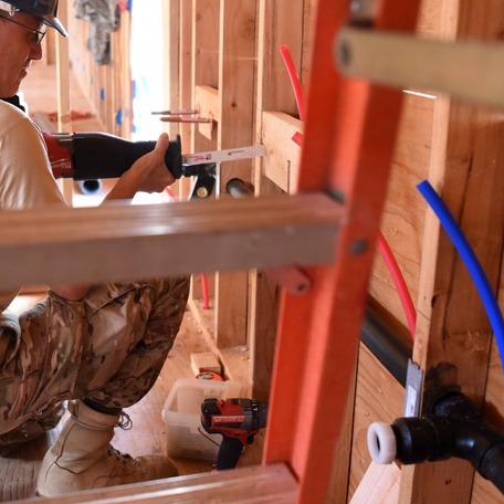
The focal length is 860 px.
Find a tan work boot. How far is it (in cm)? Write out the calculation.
Location: (93, 457)
Edge pixels: (46, 453), (172, 463)
Size in pixels = √((172 - 46)² + (463 - 453)²) = 126 px
Actual size ≈ 28.0 cm
Depth = focal length · actual size / size in pixels = 860 · 28.0 / 126 = 191.1 cm
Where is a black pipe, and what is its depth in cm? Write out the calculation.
Location: (385, 346)
Edge pixels: (365, 310), (407, 382)
Size in pixels = √((407 - 365)² + (382 - 310)²) = 83 px
Actual size ≈ 14.1 cm
Depth = focal length · actual size / size in pixels = 860 · 14.1 / 83 = 146.1 cm
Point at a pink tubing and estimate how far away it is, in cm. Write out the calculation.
Location: (398, 282)
Edge pixels: (378, 231), (413, 337)
Size in pixels = √((413 - 378)² + (337 - 231)²) = 112 px
Actual size ≈ 17.5 cm
Depth = focal length · actual size / size in pixels = 860 · 17.5 / 112 = 134.4 cm
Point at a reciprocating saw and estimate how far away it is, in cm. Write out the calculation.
Location: (125, 154)
Edge pixels: (48, 154), (260, 156)
Size in pixels = √((260 - 48)² + (156 - 154)²) = 212 px
Actual size ≈ 52.0 cm
Depth = focal length · actual size / size in pixels = 860 · 52.0 / 212 = 210.9 cm
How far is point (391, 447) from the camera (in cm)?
114.6
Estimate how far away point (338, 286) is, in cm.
87.7
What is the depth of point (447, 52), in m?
0.70
